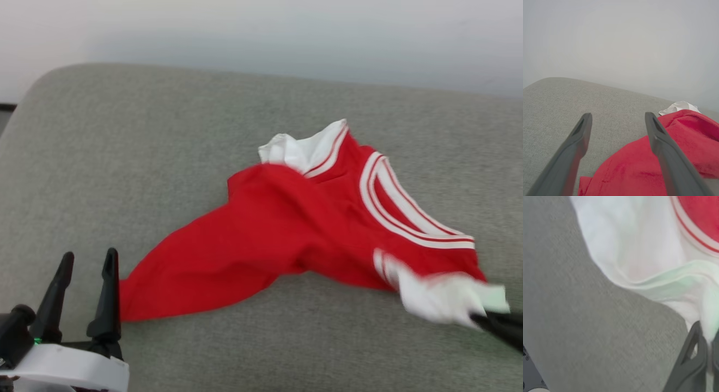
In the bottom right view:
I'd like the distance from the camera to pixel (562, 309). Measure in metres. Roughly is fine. approx. 0.23 metres
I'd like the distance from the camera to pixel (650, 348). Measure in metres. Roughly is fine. approx. 0.18 metres
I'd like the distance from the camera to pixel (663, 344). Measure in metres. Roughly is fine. approx. 0.18 metres
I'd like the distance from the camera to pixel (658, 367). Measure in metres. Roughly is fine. approx. 0.18 metres
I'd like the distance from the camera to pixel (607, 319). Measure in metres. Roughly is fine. approx. 0.21 metres
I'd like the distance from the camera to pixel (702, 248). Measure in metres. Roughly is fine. approx. 0.16 metres
